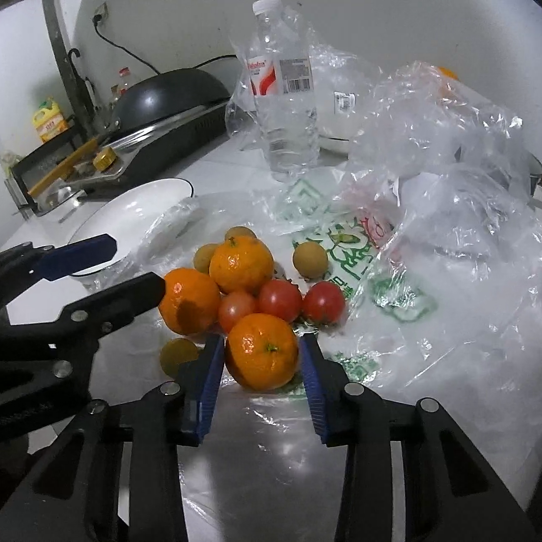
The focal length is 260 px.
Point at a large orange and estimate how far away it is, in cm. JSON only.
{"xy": [260, 356], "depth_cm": 11.4}
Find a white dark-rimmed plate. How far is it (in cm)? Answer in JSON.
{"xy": [129, 215], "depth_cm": 31.1}
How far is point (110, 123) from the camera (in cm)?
42.7
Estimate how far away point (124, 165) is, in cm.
30.8
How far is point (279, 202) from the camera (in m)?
0.233
